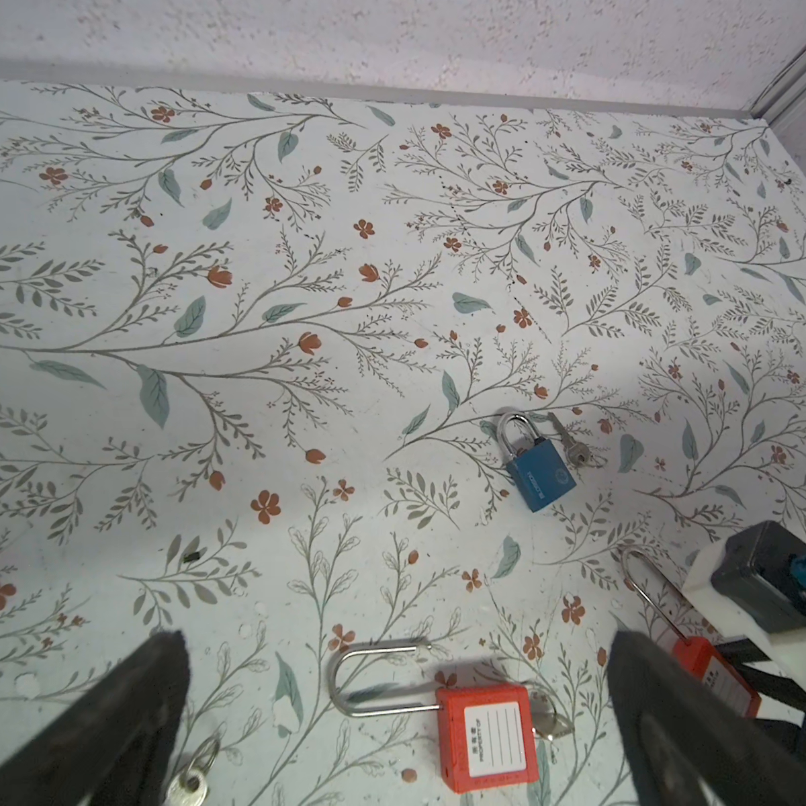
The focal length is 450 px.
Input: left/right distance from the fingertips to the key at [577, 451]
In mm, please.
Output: 134 millimetres to the right or so.
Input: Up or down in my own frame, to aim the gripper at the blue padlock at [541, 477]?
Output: Move down.
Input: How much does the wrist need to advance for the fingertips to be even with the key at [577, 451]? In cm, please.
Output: 21.4 centimetres.
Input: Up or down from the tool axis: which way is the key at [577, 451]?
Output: It's down in the gripper's frame.
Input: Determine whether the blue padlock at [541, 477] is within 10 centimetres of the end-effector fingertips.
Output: No
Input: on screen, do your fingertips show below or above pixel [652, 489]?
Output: In the image, the fingertips are below pixel [652, 489].
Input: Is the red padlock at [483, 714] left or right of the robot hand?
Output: Right, as far as I can tell.
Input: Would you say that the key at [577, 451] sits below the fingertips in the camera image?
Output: No.
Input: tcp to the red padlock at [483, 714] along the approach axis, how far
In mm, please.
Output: The red padlock at [483, 714]: 75 millimetres.
